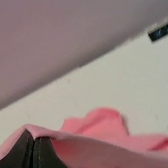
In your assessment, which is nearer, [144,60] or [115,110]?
[115,110]

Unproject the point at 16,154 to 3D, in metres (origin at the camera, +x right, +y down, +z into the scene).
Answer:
(-0.025, 0.026, 0.104)

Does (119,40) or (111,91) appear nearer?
(111,91)

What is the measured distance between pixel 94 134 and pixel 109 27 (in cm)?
24.9

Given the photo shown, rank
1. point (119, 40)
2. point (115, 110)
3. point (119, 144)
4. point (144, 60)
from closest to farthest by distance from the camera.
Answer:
point (119, 144), point (115, 110), point (144, 60), point (119, 40)

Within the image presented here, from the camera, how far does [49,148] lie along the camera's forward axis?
114mm

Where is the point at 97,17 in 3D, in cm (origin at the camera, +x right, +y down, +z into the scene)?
(2.8, -14.4, 65.0)

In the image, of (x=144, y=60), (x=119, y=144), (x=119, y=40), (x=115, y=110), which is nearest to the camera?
(x=119, y=144)

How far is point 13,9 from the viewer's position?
58.3cm

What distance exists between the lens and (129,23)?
68.5 cm

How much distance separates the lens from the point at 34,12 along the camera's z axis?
23.66 inches

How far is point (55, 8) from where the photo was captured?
60.7 cm

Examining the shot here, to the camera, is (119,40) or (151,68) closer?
(151,68)

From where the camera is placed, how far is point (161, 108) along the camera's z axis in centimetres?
56.9

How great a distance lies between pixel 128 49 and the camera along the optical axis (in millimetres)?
690

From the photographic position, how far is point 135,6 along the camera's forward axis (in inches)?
25.90

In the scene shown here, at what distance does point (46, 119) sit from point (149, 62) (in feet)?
0.867

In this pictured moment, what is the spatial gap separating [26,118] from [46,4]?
283 mm

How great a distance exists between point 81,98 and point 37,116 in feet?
0.398

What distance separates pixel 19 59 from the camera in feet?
2.222

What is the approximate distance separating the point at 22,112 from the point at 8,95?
0.209 ft

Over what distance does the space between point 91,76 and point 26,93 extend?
0.190 meters

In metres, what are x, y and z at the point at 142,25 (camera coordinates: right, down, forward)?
(0.133, -0.134, 0.699)
